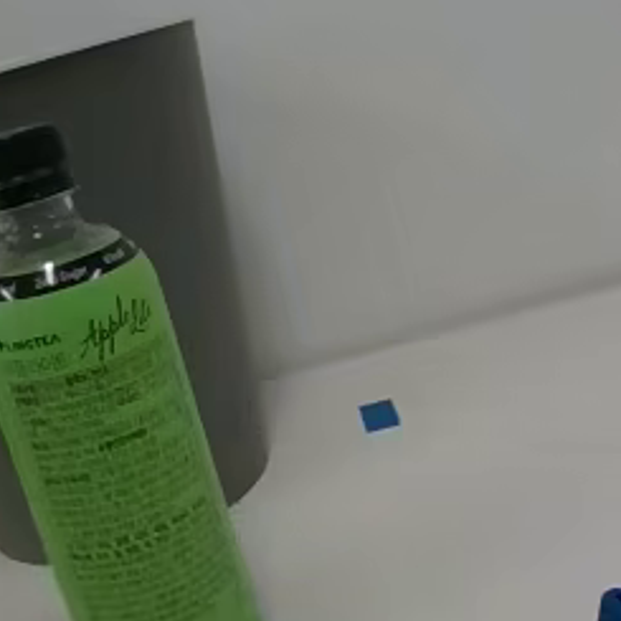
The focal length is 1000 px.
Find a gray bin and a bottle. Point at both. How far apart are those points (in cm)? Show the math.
Gray bin: pixel (140, 140), depth ≈ 42.3 cm
Bottle: pixel (82, 358), depth ≈ 29.6 cm
Difference in the image plane ≈ 9.1 cm
Depth difference = 42.3 - 29.6 = 12.7 cm
Straight-line distance = √(difference in the image plane² + depth difference²) = √(9.1² + 12.7²) = 15.6 cm
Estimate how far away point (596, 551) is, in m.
0.382
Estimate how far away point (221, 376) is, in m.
0.481
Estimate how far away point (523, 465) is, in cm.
45.6
